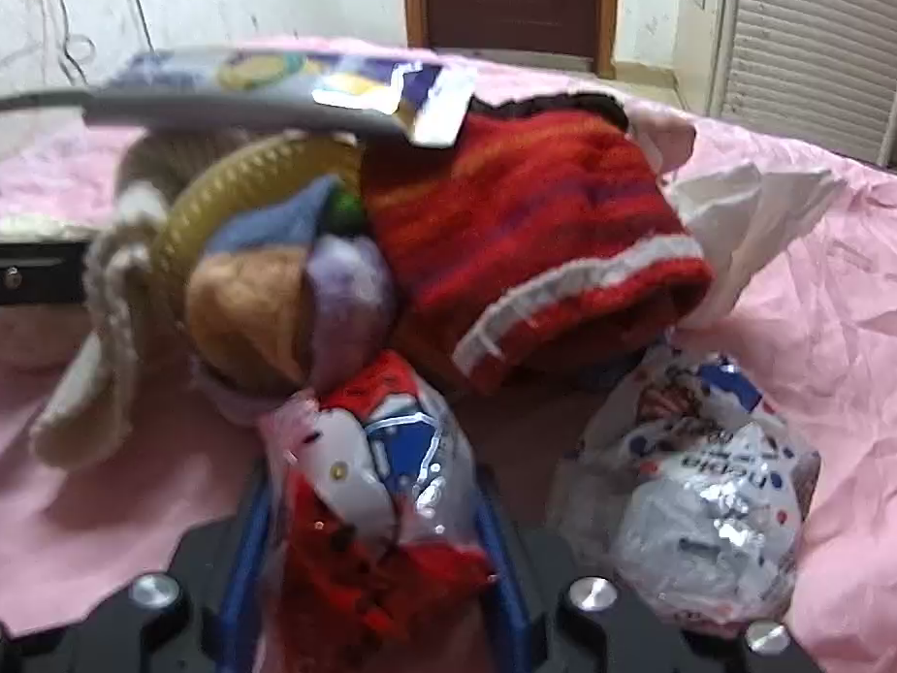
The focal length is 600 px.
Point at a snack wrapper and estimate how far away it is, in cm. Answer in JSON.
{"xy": [379, 554], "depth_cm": 9.1}
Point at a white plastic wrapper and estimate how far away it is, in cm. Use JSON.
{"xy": [687, 489], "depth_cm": 10.4}
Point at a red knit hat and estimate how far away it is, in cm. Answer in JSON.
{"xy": [541, 247], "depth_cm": 11.7}
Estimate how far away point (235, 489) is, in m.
0.139
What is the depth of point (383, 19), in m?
2.378
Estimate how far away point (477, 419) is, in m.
0.148
